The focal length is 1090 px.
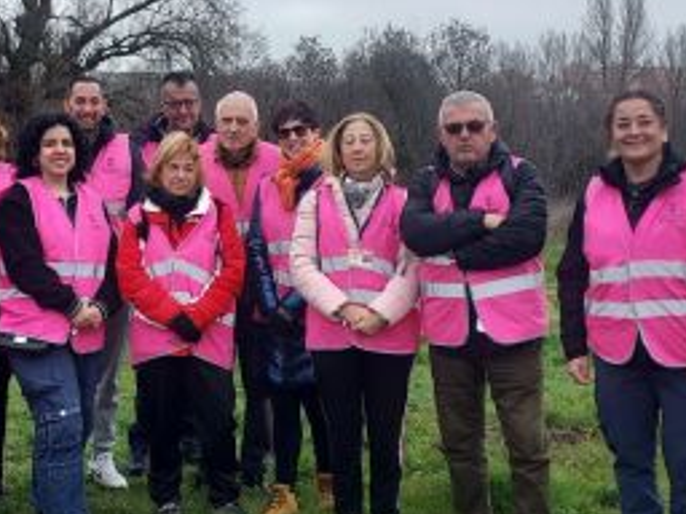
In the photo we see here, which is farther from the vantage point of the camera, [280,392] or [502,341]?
[280,392]

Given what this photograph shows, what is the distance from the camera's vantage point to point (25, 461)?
7.05 m

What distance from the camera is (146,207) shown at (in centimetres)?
544

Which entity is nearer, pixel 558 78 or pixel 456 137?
pixel 456 137

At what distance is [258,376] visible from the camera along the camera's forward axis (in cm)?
609

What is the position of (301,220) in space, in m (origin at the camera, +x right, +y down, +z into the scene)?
(-0.21, -0.18, 5.38)

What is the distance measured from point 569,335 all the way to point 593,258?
0.36 metres

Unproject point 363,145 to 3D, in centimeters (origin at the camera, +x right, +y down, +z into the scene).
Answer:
(9, -54, 527)

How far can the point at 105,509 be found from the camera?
5957 mm

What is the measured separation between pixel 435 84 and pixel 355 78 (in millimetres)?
2711

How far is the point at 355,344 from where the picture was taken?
208 inches

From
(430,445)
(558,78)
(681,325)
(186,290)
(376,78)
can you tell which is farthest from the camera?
(558,78)

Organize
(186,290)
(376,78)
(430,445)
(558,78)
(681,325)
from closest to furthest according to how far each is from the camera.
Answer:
(681,325), (186,290), (430,445), (376,78), (558,78)

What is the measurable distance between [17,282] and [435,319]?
2001 millimetres

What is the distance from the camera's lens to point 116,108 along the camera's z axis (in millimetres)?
24987

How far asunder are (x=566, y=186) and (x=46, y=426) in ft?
101

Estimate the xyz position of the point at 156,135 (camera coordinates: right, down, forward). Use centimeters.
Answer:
(-114, -75, 657)

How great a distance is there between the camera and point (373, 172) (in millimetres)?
5319

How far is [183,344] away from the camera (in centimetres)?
542

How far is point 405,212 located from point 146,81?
23012 mm

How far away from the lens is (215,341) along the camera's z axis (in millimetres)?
5516

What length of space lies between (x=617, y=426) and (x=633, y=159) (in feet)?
3.79

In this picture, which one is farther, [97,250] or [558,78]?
[558,78]
